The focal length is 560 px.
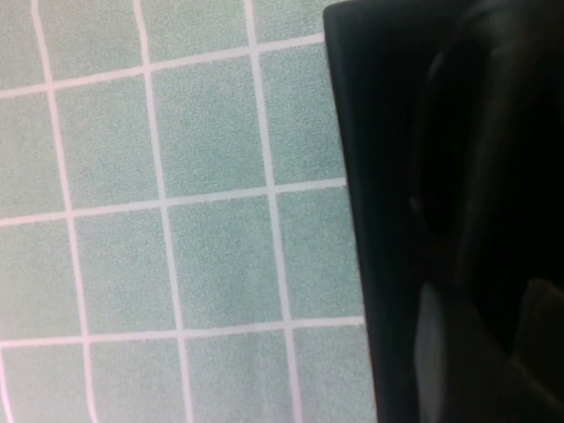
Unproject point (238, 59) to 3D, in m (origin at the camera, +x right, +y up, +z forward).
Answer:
(-0.016, 0.055, 0.205)

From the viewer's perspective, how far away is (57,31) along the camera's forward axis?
0.219 m

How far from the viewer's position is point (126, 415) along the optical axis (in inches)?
8.72

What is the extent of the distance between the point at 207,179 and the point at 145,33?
0.059 m

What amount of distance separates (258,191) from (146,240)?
0.159 ft

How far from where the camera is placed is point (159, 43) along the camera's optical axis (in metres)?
0.211

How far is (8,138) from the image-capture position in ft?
0.745

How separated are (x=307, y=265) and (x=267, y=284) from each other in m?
0.017

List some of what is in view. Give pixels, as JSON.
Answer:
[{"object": "glasses", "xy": [449, 126]}]

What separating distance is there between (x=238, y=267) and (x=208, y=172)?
0.124 ft

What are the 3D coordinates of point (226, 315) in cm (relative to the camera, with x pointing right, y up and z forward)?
(-2.1, -4.0, 21.2)

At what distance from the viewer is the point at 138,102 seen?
215mm

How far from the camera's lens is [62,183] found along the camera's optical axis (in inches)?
8.77

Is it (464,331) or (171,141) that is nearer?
(464,331)

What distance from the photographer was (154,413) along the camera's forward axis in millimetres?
219

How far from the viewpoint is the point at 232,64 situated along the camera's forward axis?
0.206 meters
